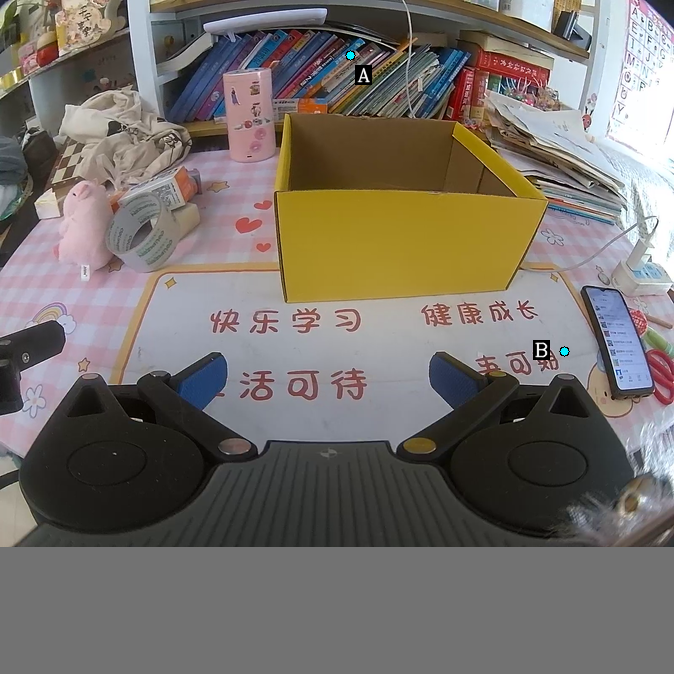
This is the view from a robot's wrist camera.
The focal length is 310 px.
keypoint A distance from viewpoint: 513 millimeters
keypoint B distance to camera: 252 millimeters
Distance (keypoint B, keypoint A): 620 millimeters
